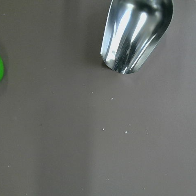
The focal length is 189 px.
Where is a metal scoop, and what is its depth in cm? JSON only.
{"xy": [135, 33], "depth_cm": 30.6}
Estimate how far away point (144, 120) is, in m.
0.33
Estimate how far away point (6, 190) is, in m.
0.32
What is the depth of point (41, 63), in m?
0.32
